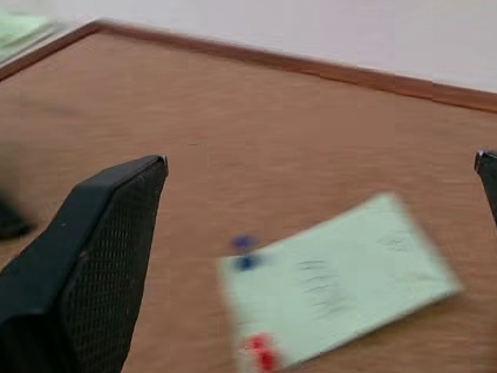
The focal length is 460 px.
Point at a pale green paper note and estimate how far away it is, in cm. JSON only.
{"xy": [361, 270], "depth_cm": 17.4}
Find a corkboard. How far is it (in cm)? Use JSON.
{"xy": [273, 149], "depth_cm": 24.0}
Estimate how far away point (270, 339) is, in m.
0.156
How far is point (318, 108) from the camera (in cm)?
26.8
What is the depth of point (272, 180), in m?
0.221
